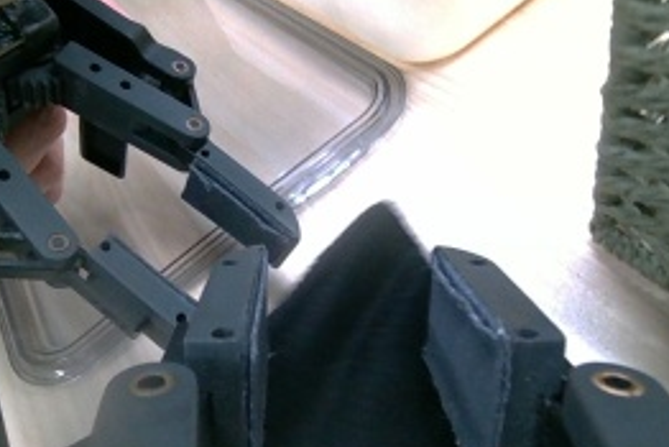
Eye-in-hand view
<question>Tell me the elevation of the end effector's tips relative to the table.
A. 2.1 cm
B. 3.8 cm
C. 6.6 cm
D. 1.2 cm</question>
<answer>C</answer>
